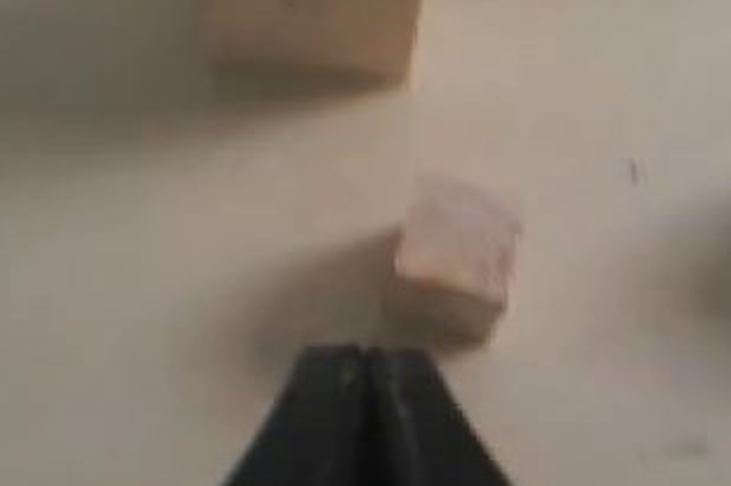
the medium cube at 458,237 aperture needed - 1.4 inches
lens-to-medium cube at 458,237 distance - 14.8 inches
